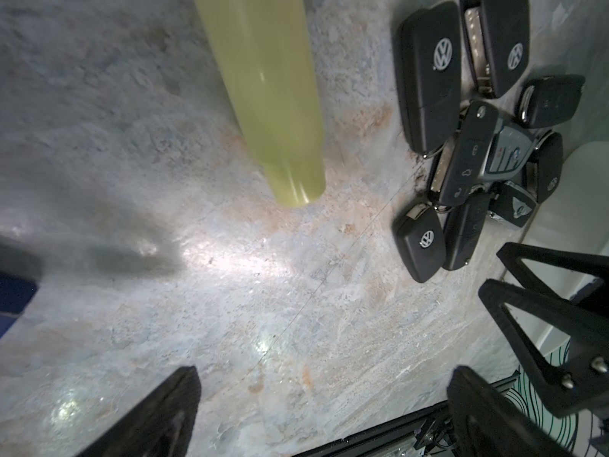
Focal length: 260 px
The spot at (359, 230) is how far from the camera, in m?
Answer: Approximately 0.163 meters.
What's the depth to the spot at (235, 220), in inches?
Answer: Approximately 4.9 inches.
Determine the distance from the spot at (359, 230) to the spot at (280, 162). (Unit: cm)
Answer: Approximately 8.5 centimeters.
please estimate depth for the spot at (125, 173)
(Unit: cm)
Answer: Approximately 9.9 centimeters.
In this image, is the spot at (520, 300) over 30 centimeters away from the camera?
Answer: Nope.
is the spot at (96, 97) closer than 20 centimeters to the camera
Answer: Yep.
